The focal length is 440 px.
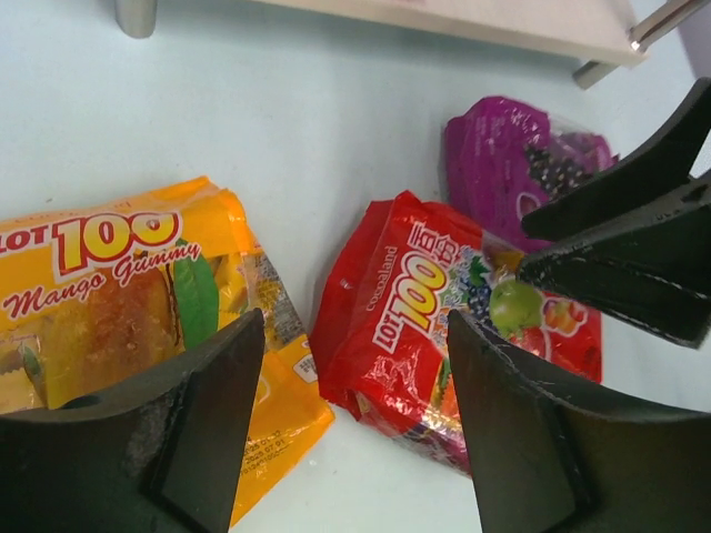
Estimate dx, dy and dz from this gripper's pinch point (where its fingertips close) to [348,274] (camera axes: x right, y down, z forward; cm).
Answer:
(-0.5, -1.5, 12.0)

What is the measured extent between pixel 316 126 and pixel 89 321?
214mm

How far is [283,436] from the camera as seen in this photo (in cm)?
18.2

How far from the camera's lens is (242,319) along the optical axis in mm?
135

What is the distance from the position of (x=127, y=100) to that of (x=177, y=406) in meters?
0.245

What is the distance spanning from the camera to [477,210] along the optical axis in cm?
31.5

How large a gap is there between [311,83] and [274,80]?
0.029 meters

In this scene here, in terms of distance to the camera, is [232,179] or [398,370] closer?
[398,370]

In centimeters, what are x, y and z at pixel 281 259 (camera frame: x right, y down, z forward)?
(-5.0, -0.7, 27.7)

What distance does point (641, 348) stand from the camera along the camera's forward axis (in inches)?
16.20

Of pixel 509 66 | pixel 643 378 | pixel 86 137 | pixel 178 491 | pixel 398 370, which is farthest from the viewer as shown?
pixel 509 66

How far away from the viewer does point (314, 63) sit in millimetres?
332

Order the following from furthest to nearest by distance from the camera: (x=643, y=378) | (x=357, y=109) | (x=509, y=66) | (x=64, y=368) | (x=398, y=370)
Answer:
(x=509, y=66), (x=643, y=378), (x=357, y=109), (x=398, y=370), (x=64, y=368)

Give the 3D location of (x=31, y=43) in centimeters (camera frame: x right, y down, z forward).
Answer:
(-18.6, -12.9, 24.5)

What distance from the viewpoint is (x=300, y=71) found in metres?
0.324

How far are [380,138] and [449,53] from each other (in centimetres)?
13.9

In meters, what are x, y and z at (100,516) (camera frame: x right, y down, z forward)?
(-0.037, 0.036, 0.062)

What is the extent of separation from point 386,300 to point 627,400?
6.48 inches

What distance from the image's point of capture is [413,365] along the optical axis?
225mm

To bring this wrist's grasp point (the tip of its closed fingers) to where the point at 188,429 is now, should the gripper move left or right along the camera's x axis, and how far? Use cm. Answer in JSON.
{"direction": "left", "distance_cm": 3.2}

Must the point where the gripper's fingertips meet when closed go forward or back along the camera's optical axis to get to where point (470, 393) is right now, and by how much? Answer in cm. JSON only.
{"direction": "back", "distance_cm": 2.9}

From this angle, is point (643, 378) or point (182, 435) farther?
point (643, 378)

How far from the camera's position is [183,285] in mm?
172

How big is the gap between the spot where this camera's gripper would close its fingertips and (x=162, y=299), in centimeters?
7.6

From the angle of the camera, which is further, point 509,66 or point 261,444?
point 509,66

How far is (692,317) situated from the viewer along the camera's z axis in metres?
0.188

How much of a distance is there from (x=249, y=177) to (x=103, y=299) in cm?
14.4
